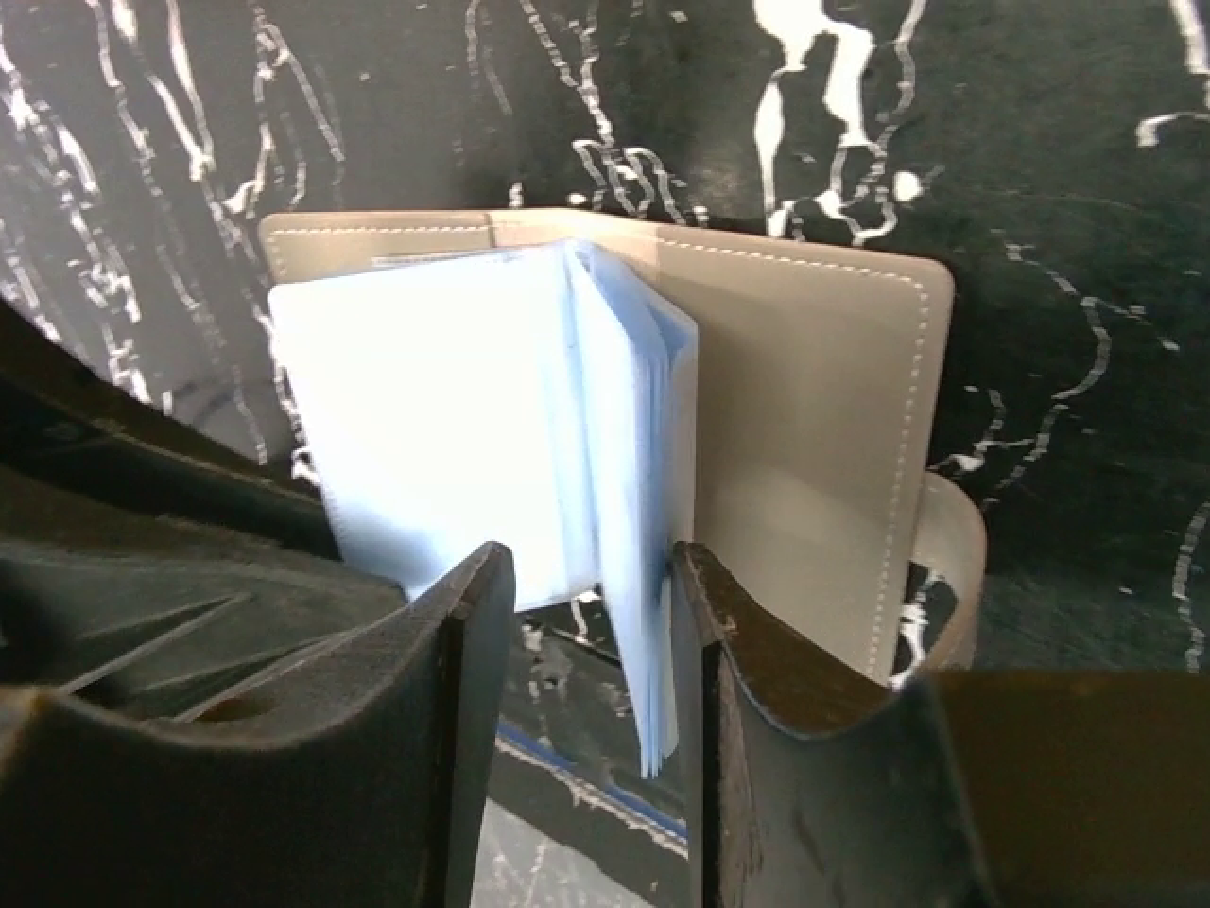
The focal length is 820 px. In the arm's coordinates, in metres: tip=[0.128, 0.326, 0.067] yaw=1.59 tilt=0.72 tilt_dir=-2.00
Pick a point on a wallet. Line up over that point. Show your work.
Wallet: pixel (825, 509)
Spot straight below the gripper: (633, 521)
Gap right in the image: about 0.023 m
Gap up in the image: about -0.008 m
Image right, in the arm's axes = (cos(yaw), sin(yaw)) = (cos(1.59), sin(1.59)) = (-0.019, 1.000)
Image up, in the arm's axes = (-sin(yaw), cos(yaw)) = (-1.000, -0.019)
Move = gap right * image right + gap up * image up = 0.023 * (-0.019, 1.000) + (-0.008) * (-1.000, -0.019) = (0.008, 0.023) m
New position = tip + move = (0.128, 0.326) + (0.008, 0.023) = (0.136, 0.349) m
Distance to move = sqrt(0.008^2 + 0.023^2) = 0.024 m
Already lined up (within 0.02 m)? 0.024 >= 0.02, so no
